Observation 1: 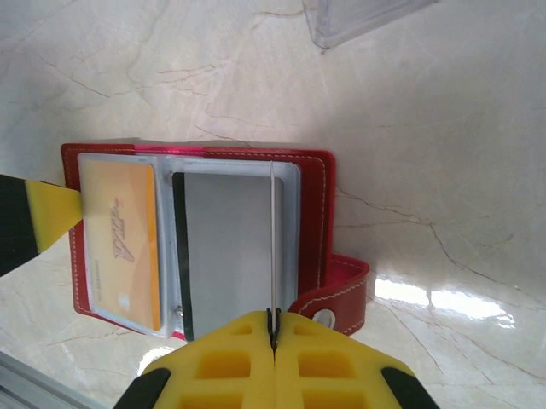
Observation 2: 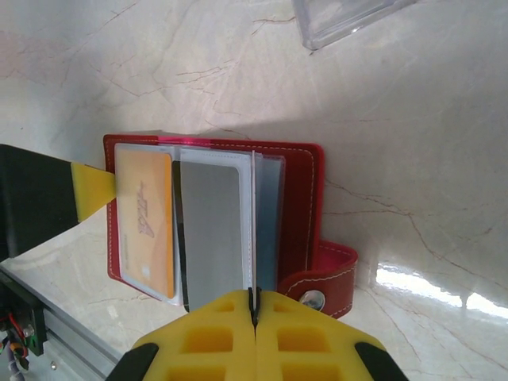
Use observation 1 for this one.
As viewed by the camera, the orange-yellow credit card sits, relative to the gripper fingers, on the left.
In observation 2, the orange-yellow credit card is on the left.
